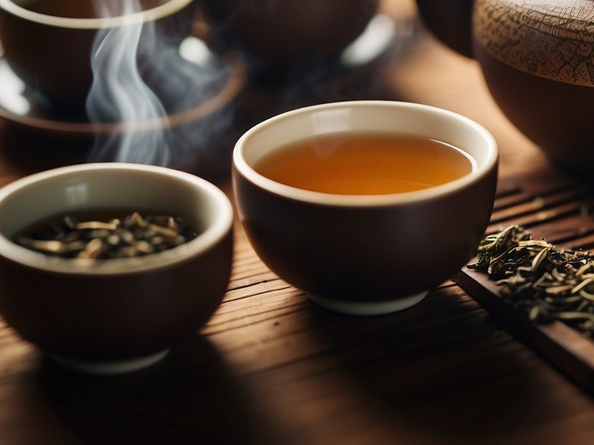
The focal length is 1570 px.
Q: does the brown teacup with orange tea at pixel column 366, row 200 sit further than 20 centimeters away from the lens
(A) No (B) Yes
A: B
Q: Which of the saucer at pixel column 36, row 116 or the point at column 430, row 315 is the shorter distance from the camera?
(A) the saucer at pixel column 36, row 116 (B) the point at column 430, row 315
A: B
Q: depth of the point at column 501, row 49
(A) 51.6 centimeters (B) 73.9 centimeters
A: A
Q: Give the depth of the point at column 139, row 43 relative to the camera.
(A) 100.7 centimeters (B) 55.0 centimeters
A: B
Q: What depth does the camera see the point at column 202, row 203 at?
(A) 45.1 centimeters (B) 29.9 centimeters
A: A
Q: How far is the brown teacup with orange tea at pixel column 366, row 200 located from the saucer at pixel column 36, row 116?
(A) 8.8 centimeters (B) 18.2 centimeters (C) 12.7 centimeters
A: B
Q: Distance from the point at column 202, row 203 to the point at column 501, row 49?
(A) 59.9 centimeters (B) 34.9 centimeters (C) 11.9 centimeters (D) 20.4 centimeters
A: C
